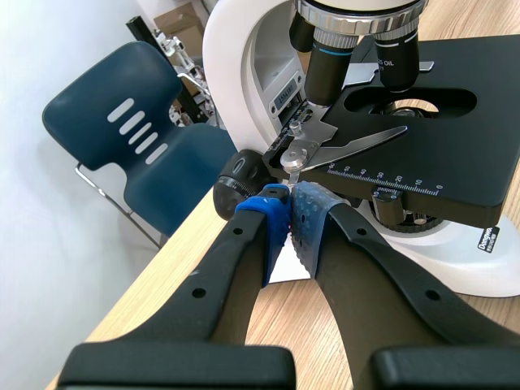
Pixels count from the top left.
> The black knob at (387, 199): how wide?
1.3 cm or so.
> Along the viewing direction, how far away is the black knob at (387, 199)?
About 16.2 cm.
